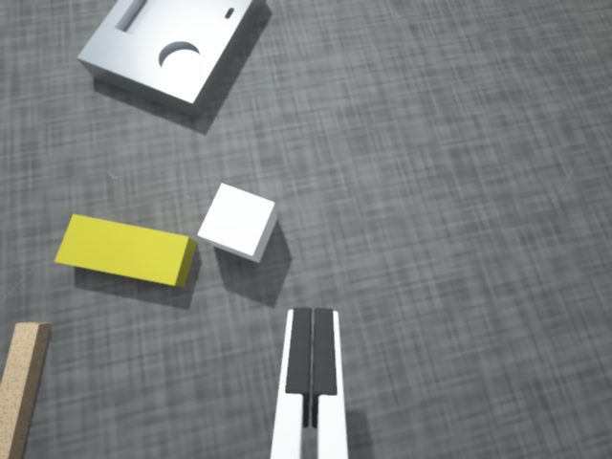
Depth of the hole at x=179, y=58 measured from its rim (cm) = 0.5
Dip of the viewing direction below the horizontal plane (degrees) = 76
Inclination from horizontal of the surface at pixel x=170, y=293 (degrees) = 0
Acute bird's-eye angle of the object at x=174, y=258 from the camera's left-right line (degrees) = 11
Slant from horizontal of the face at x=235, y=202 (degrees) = 0
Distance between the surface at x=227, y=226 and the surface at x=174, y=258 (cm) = 4.1
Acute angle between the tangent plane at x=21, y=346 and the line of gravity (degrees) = 90
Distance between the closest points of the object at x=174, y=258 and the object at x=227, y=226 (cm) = 1.1
